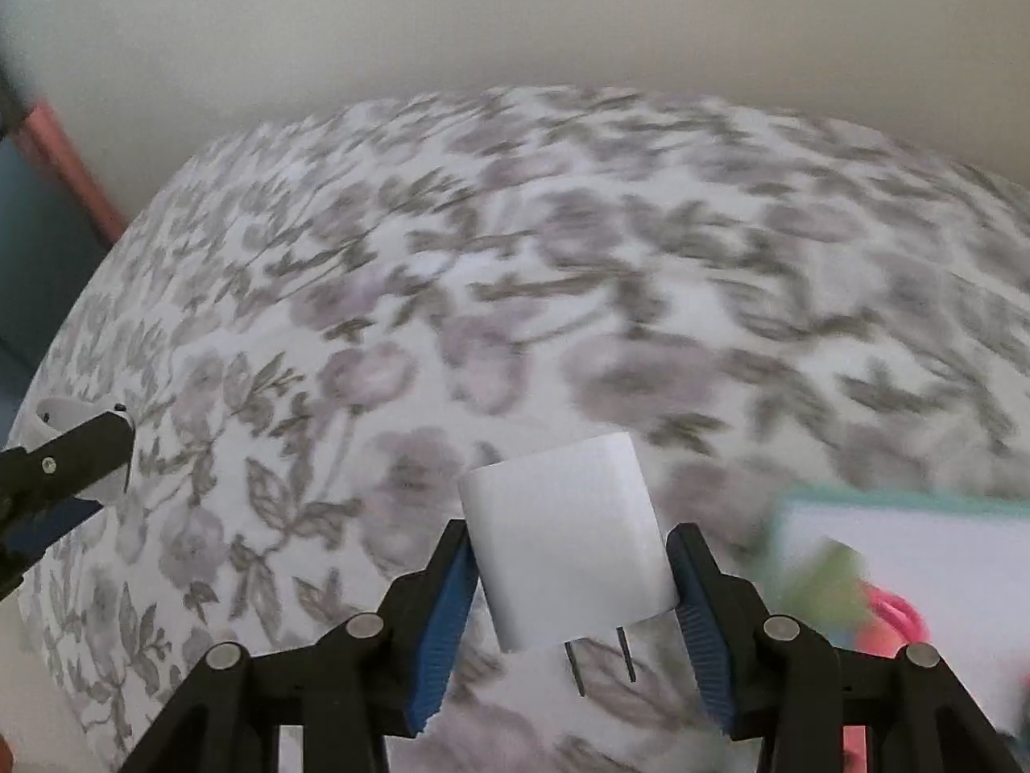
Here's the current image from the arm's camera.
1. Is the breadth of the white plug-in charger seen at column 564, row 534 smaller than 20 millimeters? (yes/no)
No.
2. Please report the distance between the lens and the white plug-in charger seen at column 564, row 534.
98 millimeters.
